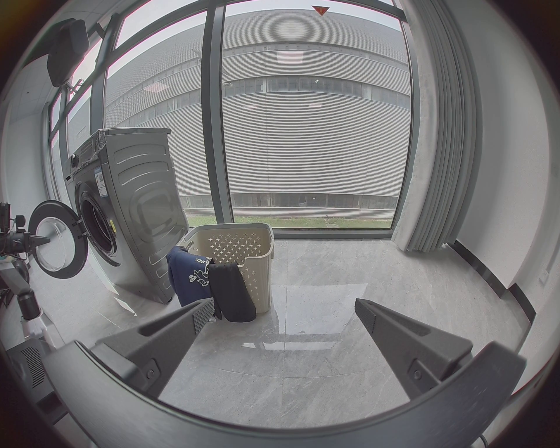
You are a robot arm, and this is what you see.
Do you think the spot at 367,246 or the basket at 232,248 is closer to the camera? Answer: The basket at 232,248
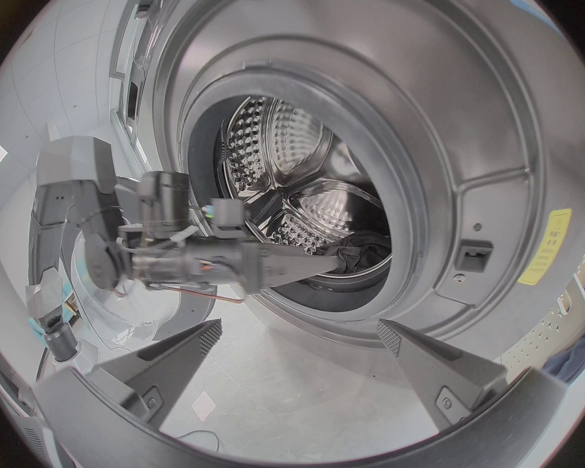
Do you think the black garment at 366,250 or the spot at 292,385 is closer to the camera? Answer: The black garment at 366,250
